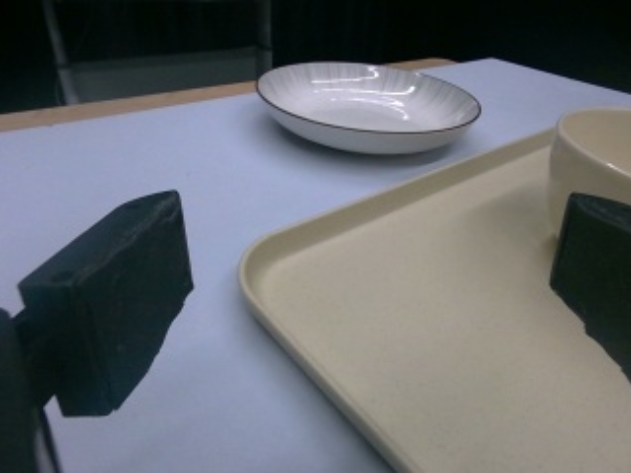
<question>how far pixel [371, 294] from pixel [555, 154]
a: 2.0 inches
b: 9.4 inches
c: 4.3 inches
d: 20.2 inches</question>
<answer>c</answer>
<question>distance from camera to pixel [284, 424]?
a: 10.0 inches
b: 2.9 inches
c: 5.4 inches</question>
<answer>c</answer>
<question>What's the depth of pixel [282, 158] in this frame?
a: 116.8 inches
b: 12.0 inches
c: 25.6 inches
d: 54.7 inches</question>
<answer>b</answer>
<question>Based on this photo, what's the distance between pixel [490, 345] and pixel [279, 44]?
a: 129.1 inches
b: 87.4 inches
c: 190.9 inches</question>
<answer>b</answer>
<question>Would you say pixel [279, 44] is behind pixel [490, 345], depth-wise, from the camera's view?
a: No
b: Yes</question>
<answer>b</answer>
